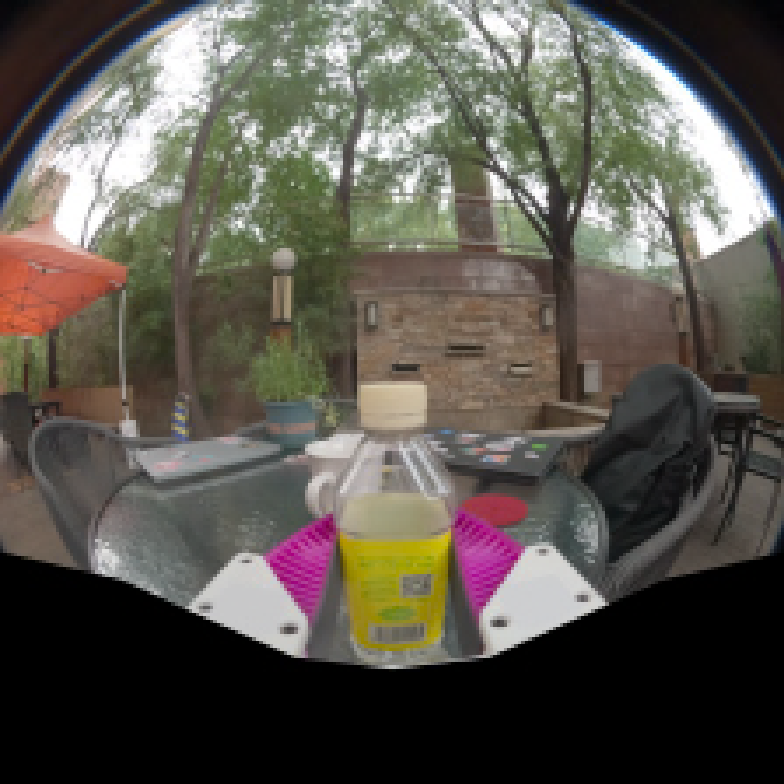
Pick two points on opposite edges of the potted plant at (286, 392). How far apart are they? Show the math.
Actual span ≈ 17.8 cm
Edges: (260, 402), (326, 378)
Span in pixels = sqrt((326 - 260)^2 + (402 - 378)^2) = 70 px
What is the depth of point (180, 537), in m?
0.252
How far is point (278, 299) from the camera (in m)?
2.537
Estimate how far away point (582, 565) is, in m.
0.201
